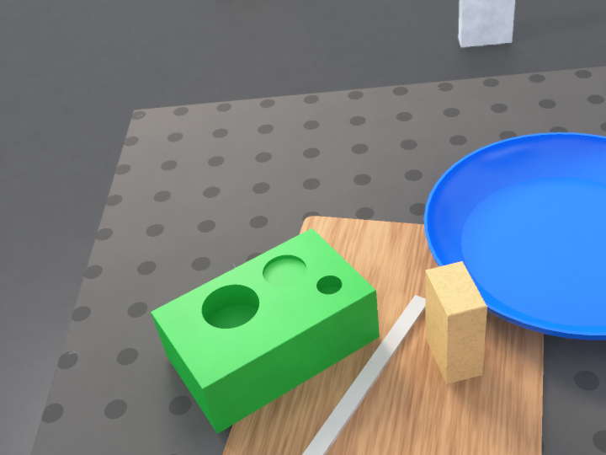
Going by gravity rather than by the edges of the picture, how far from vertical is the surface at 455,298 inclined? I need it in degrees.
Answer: About 90 degrees
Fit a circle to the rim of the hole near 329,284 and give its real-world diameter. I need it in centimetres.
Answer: About 2.1 centimetres
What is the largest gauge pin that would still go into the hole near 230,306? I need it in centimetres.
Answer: About 4.8 centimetres
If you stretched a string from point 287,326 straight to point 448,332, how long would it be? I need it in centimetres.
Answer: About 12.4 centimetres
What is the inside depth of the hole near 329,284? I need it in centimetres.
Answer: About 1.3 centimetres
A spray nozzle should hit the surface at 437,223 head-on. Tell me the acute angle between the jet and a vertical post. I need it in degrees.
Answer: About 43 degrees
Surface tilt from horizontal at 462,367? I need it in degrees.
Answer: About 90 degrees
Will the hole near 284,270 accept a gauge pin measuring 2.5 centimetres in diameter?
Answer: Yes
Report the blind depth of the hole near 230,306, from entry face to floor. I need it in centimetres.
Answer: About 2.5 centimetres
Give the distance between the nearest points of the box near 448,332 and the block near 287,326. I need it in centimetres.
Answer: About 3.9 centimetres
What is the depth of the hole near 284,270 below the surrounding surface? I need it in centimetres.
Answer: About 0.4 centimetres
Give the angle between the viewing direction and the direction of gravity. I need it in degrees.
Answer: About 48 degrees
